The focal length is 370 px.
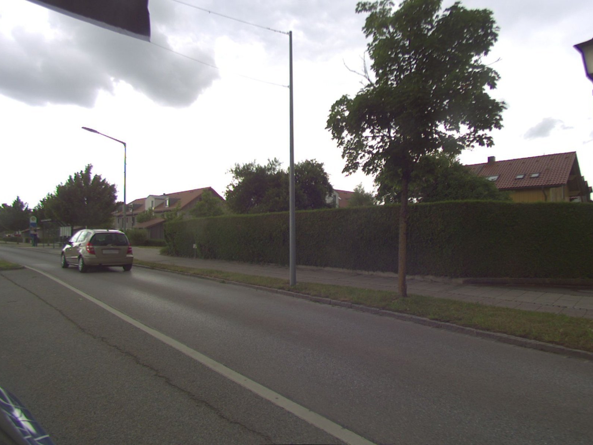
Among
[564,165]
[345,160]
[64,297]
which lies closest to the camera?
[345,160]

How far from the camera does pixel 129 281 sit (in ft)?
37.5

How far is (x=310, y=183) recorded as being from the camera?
25286 millimetres

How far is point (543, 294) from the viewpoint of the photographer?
26.6 feet

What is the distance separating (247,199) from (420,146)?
1843 centimetres

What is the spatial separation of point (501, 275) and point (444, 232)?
1873 millimetres

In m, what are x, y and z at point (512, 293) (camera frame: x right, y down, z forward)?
(4.92, 1.57, 8.33)

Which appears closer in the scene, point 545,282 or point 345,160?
point 345,160

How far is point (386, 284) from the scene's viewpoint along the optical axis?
10.0 m

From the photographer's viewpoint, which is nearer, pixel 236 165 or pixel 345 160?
pixel 345 160

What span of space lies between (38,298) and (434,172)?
28.5 ft

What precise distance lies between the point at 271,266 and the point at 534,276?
902cm

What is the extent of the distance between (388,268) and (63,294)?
28.5 ft

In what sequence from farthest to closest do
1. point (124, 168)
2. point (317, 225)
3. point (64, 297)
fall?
1. point (124, 168)
2. point (317, 225)
3. point (64, 297)

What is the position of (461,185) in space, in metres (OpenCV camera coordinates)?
(7.36, -1.58, 16.27)

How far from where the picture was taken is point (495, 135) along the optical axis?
21.0 ft

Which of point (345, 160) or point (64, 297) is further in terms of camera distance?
point (64, 297)

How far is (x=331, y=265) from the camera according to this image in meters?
13.0

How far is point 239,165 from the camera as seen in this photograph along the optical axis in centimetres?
2651

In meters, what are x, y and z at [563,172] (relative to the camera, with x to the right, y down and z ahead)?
(19.60, -3.53, 26.71)

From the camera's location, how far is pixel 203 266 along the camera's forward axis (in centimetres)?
1590

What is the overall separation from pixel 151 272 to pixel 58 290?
16.8ft

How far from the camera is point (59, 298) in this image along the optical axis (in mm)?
7979
